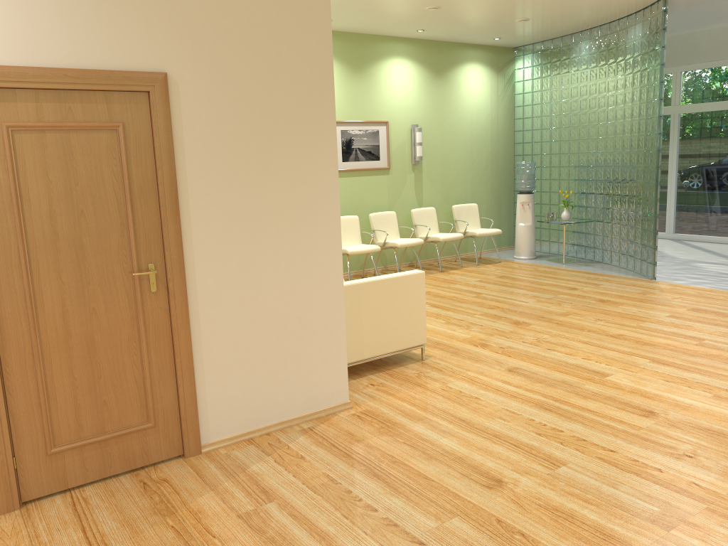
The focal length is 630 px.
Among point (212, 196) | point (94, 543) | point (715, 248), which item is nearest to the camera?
point (94, 543)

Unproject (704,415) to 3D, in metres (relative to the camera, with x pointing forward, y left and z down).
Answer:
(3.89, -2.10, 0.88)

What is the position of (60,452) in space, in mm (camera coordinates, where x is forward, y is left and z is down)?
(3222, 1550, 917)

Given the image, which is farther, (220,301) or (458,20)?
(458,20)

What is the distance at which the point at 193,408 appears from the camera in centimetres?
357

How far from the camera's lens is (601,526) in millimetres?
2785

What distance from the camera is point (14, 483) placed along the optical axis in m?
3.09

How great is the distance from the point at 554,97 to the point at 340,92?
352 centimetres

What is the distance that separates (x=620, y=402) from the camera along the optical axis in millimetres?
4134

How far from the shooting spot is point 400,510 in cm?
298

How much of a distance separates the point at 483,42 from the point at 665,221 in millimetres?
4788

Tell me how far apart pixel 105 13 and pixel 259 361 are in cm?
204

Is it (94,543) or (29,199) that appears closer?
(94,543)

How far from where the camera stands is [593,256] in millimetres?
9428

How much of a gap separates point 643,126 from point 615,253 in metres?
1.83

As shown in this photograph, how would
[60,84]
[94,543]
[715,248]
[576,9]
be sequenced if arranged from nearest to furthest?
[94,543]
[60,84]
[576,9]
[715,248]

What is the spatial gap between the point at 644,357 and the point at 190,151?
3792 mm

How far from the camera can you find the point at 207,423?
3.66 m

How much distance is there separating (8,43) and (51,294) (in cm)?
118

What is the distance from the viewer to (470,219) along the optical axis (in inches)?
392

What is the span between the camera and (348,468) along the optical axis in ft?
11.1

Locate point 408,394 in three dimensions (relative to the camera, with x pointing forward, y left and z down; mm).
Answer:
(4435, -313, 853)

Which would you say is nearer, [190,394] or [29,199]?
[29,199]
